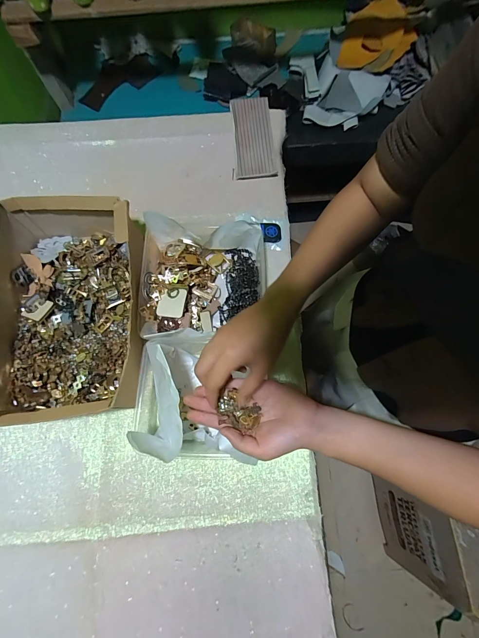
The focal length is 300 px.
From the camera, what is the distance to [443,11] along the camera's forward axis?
0.678 meters

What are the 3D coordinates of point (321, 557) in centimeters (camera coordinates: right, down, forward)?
(11.7, 33.9, 42.0)

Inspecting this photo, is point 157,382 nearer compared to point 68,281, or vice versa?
point 157,382

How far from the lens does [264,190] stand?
588 millimetres

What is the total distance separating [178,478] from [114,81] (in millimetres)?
1006

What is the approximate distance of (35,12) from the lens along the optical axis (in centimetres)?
55.7

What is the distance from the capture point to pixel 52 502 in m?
0.443

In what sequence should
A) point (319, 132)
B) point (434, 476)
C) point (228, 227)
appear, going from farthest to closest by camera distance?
1. point (319, 132)
2. point (228, 227)
3. point (434, 476)

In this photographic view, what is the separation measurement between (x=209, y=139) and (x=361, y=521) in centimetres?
127.4

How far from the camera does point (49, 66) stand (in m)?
0.918

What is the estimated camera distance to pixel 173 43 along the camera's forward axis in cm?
83.2

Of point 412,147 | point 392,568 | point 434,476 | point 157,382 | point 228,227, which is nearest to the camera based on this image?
point 412,147

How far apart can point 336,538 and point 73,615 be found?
92.3 cm

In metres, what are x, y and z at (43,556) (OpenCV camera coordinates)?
(-0.279, 0.338, 0.421)

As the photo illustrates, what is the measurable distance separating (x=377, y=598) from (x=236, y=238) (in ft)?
4.097

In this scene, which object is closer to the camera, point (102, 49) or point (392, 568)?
point (102, 49)

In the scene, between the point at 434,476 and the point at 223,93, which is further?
the point at 223,93

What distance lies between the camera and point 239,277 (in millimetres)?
511

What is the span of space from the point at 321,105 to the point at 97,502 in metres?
0.962

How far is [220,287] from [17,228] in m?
0.358

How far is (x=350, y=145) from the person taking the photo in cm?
75.2

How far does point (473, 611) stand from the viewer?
66.1 cm

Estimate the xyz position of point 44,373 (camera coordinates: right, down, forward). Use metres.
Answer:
(-0.308, 0.085, 0.465)
